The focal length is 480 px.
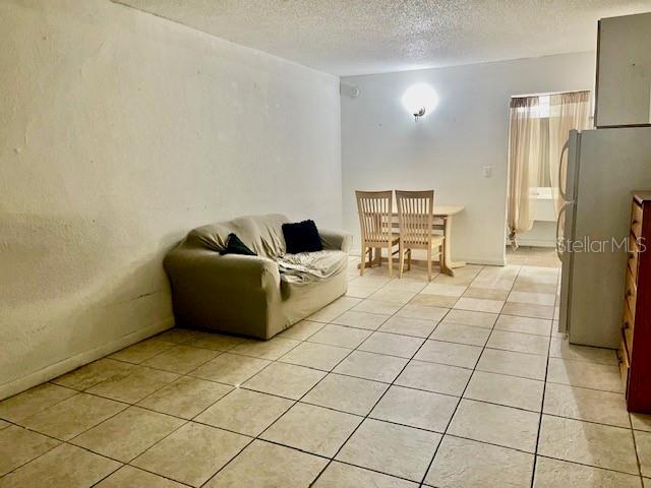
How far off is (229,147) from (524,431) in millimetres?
3196

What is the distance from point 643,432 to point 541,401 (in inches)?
17.9

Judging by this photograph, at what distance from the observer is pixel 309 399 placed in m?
2.59

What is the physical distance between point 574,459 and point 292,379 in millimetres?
1479

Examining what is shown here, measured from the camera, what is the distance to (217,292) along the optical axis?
3.50m

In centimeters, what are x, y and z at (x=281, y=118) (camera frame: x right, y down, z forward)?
(-46, -130, 499)

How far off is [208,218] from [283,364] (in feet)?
5.16

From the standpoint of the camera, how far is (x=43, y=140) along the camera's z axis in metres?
2.75

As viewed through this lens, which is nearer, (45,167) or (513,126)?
(45,167)

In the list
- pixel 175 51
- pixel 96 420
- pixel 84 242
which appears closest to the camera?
pixel 96 420

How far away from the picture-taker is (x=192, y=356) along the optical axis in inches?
126

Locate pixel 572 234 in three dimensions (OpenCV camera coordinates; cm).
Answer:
(166, -6, 324)

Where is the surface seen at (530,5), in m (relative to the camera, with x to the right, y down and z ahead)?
(1.45, -1.68, 3.40)

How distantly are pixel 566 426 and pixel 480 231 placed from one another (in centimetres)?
372

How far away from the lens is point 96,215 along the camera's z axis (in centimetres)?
308

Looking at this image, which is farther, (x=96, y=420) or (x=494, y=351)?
(x=494, y=351)

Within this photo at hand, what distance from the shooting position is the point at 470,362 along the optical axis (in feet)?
9.95

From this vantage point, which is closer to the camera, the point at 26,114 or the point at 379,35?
the point at 26,114

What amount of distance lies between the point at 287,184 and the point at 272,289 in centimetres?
201

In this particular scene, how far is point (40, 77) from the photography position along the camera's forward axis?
272 cm

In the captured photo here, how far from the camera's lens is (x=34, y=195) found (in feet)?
8.91

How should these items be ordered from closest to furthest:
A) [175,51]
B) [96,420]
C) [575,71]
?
[96,420]
[175,51]
[575,71]

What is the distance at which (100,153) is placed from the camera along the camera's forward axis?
3090 mm
